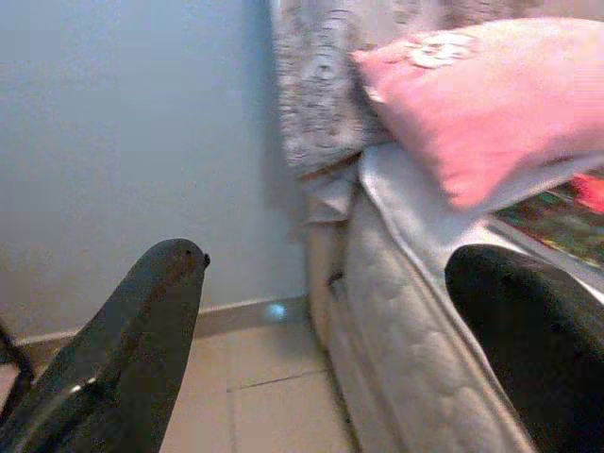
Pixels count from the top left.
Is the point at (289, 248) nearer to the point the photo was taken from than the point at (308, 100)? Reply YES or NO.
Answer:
NO
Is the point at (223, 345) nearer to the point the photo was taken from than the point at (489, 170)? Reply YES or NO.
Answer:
NO
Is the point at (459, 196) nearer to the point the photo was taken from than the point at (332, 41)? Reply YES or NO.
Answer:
YES
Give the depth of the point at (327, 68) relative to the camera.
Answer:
53.0 cm
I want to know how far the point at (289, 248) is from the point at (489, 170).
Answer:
58.7 cm
